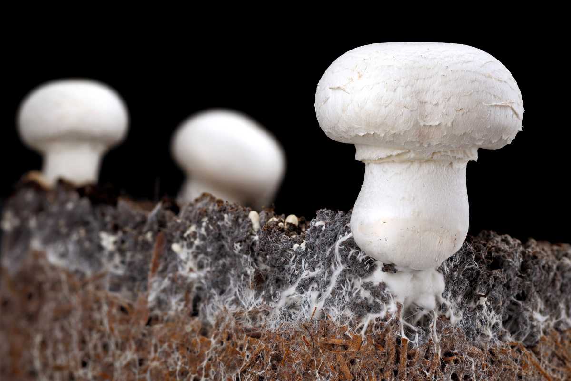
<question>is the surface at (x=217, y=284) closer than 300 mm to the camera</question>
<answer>Yes.</answer>
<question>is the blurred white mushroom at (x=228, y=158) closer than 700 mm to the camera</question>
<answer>Yes.</answer>
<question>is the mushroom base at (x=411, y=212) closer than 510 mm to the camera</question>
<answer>Yes.</answer>
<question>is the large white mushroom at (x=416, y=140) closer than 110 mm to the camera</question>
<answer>No.</answer>
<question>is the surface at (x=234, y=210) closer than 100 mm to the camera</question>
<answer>No.</answer>
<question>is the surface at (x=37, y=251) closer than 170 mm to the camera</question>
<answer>No.</answer>
